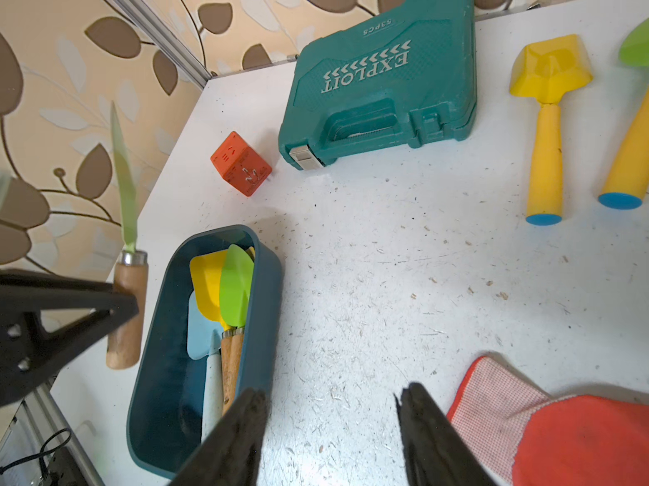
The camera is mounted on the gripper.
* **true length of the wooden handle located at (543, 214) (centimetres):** 10.6
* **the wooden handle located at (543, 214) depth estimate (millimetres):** 232
